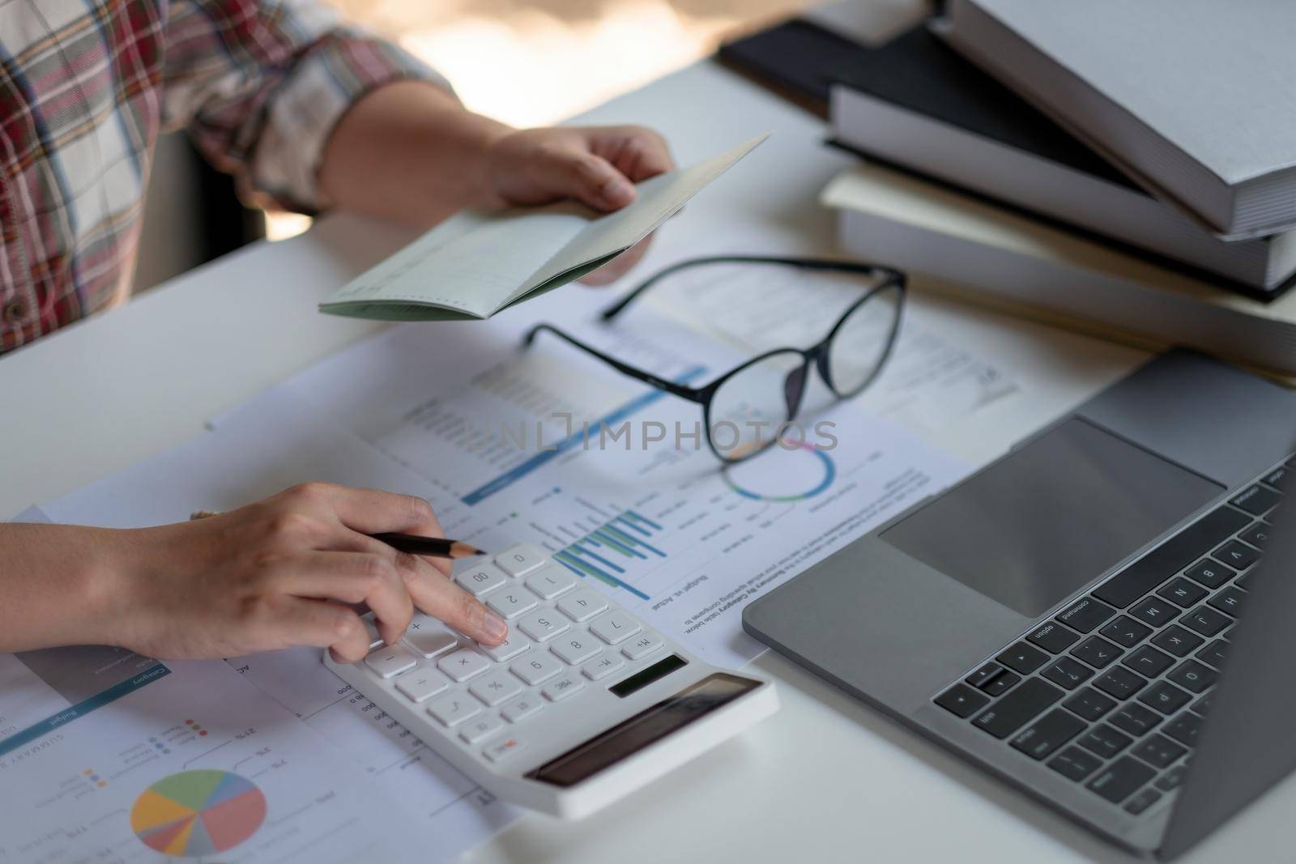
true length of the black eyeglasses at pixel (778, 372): 0.177 m
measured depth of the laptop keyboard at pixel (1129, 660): 0.744 m
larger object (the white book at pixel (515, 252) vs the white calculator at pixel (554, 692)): the white book
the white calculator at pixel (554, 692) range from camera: 0.741 m
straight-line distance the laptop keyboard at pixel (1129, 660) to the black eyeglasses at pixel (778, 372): 0.240 m
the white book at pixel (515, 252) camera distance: 0.884 m
